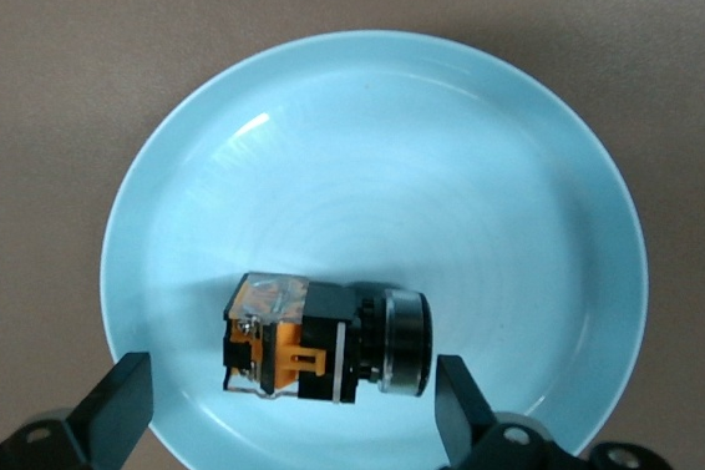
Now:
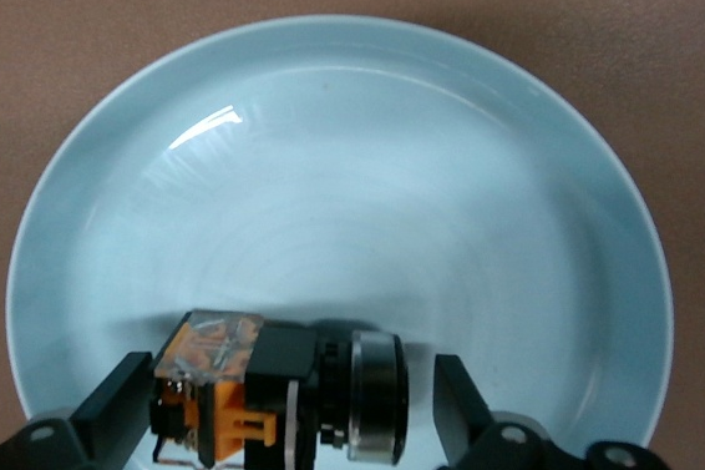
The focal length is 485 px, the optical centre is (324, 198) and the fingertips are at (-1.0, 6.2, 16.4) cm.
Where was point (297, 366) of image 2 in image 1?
[344, 312]
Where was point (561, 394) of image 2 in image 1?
[557, 346]
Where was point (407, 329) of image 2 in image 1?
[429, 290]
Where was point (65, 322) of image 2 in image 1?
[145, 280]
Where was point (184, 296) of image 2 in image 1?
[242, 260]
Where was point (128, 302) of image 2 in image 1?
[196, 264]
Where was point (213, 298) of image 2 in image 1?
[266, 262]
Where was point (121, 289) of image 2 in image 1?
[190, 254]
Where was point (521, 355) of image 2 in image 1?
[524, 314]
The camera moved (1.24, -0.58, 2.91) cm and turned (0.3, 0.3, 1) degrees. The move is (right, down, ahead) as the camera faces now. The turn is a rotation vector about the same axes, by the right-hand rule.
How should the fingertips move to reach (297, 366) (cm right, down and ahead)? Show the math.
In image 1: (344, 312)
Lens distortion: small
With the camera's turn undone = (344, 312) rotated by (-0.3, -0.3, -1) degrees = (343, 314)
Shift in y = 314 − 366 = -52 px
Pixels from centre = 314 − 198 = 116 px
Depth = (focal length × move down − pixels from centre × move ahead) ÷ shift = (485 × (-0.58) − 116 × 2.91) ÷ (-52) = (-281.3 − 337.56) ÷ (-52) = -618.86 ÷ (-52) = 11.9 cm
Right of the camera = (x − centre x) × depth ÷ focal length = (297 − 324) × 11.9 ÷ 485 = -0.7 cm
Down from the camera = (y − centre y) × depth ÷ focal length = (366 − 198) × 11.9 ÷ 485 = 4.1 cm
From the fingertips = (right, down, depth) − fingertips = (-0.7, 4.1, 11.9) − (-1.0, 6.2, 16.4) = (0.3, -2.1, -4.5) cm
Between the fingers? no
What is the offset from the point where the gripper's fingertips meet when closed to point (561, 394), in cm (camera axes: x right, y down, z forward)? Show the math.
In image 1: (557, 346)
Lens distortion: small
With the camera's turn undone = (557, 346) rotated by (-0.3, -0.3, -1) degrees = (557, 344)
Shift in y = 344 − 394 = -50 px
Pixels from centre = 344 − 198 = 146 px
Depth = (focal length × move down − pixels from centre × move ahead) ÷ shift = (485 × (-0.58) − 146 × 2.91) ÷ (-50) = (-281.3 − 424.86) ÷ (-50) = -706.16 ÷ (-50) = 14.1 cm
Right of the camera = (x − centre x) × depth ÷ focal length = (561 − 324) × 14.1 ÷ 485 = 6.9 cm
Down from the camera = (y − centre y) × depth ÷ focal length = (394 − 198) × 14.1 ÷ 485 = 5.7 cm
From the fingertips = (right, down, depth) − fingertips = (6.9, 5.7, 14.1) − (-1.0, 6.2, 16.4) = (7.9, -0.5, -2.3) cm
Between the fingers? no
